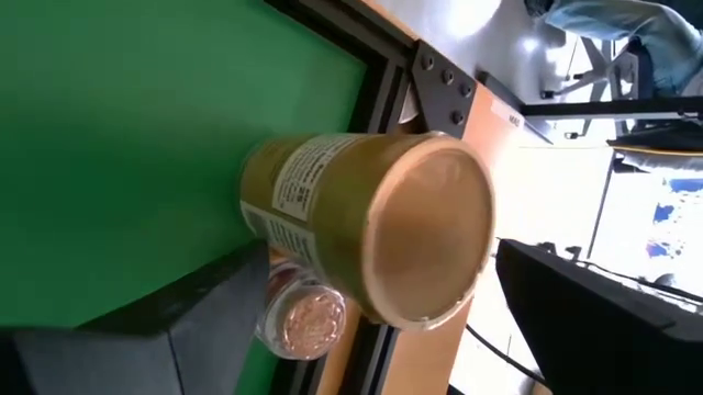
Cropping steadily from the left border, which object starts losing pixels first: the smaller grey-pink-lidded jar near (x=311, y=320) or the tan-lidded spice jar near (x=423, y=236)?
the smaller grey-pink-lidded jar
In OpenGL-style texture coordinates with v = 0 at the bottom of the image, which has the greater v, the tan-lidded spice jar near (x=423, y=236) or the smaller grey-pink-lidded jar near (x=311, y=320)?
the tan-lidded spice jar
If the image is cropped to the columns between its left edge and the smaller grey-pink-lidded jar near (x=311, y=320)'s center, is the tan-lidded spice jar near (x=423, y=236)'s center inside the crop?
no
If a horizontal line swept up the image from its bottom edge, which would it touch first, the smaller grey-pink-lidded jar near (x=311, y=320) or the tan-lidded spice jar near (x=423, y=236)?
the smaller grey-pink-lidded jar
